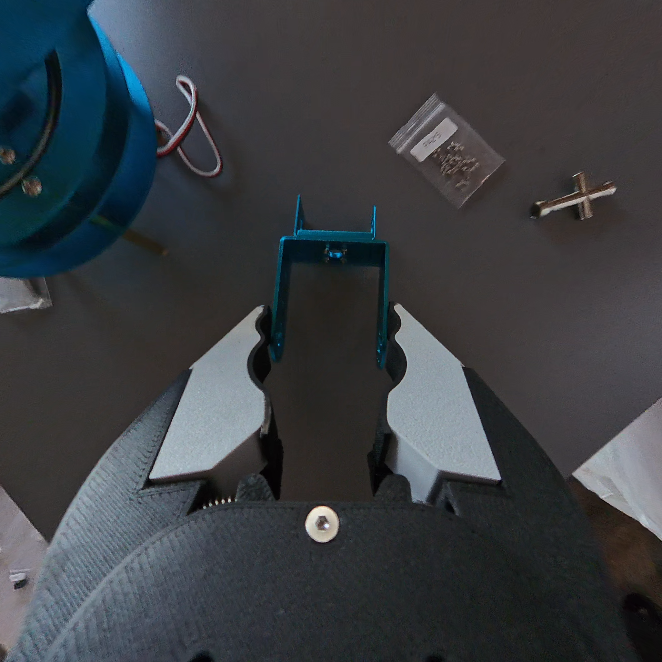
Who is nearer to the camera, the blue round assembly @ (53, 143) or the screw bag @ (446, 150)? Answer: The blue round assembly.
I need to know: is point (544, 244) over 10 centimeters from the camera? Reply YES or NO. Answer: YES.
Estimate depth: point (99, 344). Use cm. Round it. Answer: 17 centimeters.
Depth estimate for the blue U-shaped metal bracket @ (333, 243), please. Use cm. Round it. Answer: 14 centimeters.
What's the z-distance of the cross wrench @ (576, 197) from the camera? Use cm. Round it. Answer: 16 centimeters.
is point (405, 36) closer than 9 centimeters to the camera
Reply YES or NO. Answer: NO.
